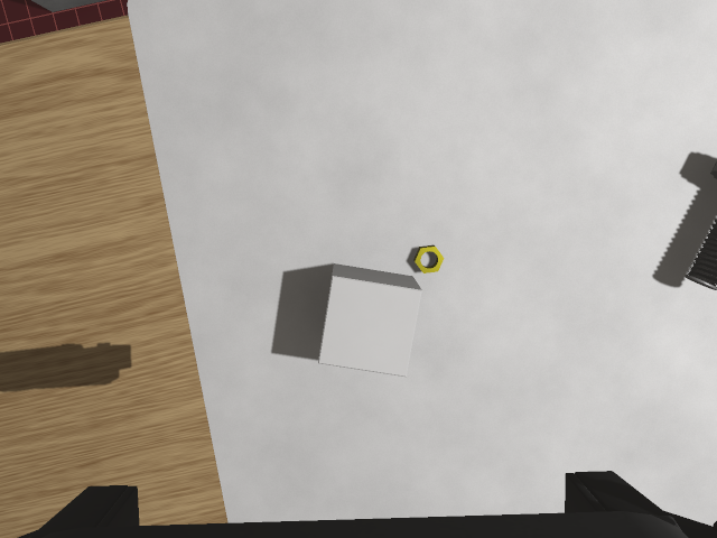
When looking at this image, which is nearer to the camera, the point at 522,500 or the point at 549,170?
the point at 549,170

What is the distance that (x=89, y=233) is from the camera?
1.302 feet

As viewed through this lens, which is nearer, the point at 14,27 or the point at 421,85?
the point at 421,85

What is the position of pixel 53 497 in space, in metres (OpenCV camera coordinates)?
(-0.203, 0.152, 0.422)

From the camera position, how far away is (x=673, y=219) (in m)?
0.40

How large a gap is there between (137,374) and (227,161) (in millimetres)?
150

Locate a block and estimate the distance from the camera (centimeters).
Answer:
(370, 321), 35.6 centimeters

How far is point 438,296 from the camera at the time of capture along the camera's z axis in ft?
1.33

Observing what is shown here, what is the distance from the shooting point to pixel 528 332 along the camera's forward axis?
0.41m

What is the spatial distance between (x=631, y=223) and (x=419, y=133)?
146mm

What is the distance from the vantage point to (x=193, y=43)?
0.38 m

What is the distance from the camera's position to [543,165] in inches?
15.57

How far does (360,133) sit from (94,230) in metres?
0.18

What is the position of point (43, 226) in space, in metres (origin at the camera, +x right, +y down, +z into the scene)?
(-0.197, -0.026, 0.396)

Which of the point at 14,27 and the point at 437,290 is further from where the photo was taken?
the point at 14,27

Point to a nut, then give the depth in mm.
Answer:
[435,265], 398 mm

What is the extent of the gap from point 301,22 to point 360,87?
5.2 centimetres

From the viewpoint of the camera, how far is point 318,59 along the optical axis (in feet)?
1.26

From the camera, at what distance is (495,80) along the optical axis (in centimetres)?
38.7
